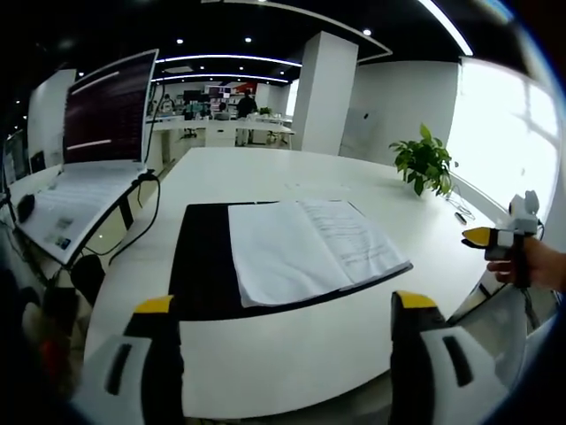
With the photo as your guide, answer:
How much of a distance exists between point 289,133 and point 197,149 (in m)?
1.751

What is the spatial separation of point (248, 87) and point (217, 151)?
251.45 inches

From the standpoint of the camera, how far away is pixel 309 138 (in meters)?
2.819

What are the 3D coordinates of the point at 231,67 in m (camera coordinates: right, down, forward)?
(-1.848, -4.970, 4.774)

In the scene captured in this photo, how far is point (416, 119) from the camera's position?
6.607 feet

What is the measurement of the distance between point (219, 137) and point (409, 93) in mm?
2991

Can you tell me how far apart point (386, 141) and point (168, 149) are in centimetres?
371.0

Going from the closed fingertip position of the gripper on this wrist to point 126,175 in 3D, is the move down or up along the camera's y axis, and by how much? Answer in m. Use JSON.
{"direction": "up", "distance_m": 0.127}

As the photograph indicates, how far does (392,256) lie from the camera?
0.357 meters

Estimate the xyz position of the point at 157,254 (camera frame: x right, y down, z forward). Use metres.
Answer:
(-0.240, 0.079, 0.286)

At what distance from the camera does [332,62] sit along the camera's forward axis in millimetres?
2172

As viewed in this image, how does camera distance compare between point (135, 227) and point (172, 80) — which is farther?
point (172, 80)

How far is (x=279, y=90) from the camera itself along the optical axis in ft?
19.285

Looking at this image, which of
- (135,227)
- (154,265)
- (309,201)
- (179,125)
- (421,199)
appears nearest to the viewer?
(154,265)

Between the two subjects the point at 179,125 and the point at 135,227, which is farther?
the point at 179,125

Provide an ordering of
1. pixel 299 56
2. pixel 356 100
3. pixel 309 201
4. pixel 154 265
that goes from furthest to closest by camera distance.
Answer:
pixel 299 56 → pixel 356 100 → pixel 309 201 → pixel 154 265

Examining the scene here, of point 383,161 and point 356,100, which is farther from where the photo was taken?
point 356,100

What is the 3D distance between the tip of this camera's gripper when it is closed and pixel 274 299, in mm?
159

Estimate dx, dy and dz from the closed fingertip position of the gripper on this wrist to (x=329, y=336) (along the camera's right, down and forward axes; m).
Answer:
(0.058, 0.114, 0.098)

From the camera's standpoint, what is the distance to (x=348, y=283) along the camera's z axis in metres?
0.289

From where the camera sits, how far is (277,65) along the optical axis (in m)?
4.885

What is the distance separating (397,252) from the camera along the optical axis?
0.368 m

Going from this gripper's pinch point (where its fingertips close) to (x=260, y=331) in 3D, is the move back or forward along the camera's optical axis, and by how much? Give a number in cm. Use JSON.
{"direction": "forward", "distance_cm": 9.5}

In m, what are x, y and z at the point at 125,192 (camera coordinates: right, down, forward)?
(-0.271, -0.034, 0.228)

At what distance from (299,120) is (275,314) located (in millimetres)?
3103

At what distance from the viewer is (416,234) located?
0.484m

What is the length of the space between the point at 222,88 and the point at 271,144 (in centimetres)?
214.5
